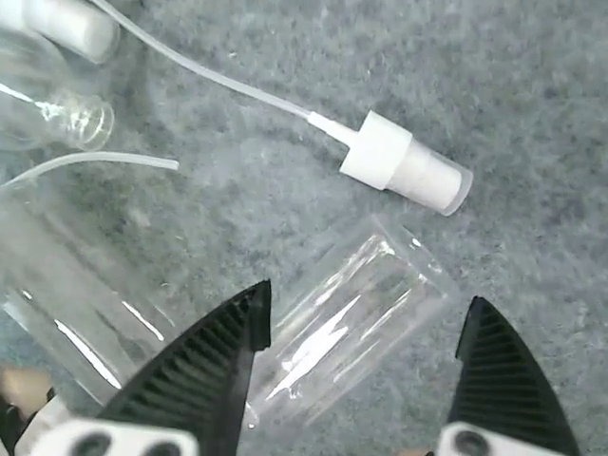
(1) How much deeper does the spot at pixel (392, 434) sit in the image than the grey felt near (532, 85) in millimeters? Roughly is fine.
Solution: ~41 millimetres
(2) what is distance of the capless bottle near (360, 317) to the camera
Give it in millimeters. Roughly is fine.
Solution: ~176 millimetres
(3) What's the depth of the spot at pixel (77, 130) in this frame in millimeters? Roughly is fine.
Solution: ~171 millimetres
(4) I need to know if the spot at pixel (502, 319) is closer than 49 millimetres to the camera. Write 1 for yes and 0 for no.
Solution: 0
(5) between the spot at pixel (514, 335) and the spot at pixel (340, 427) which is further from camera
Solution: The spot at pixel (340, 427)
